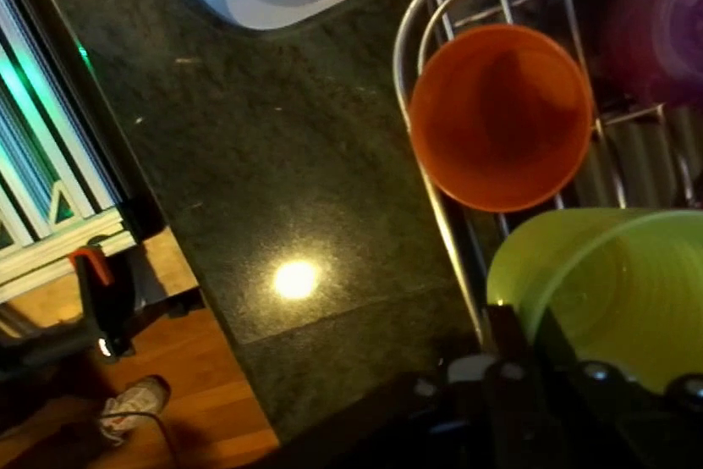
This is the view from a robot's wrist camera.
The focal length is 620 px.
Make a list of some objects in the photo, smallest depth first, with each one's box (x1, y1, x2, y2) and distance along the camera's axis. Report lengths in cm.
1. orange cup: [409, 25, 593, 212]; 32.1 cm
2. shoe: [99, 377, 170, 444]; 165.9 cm

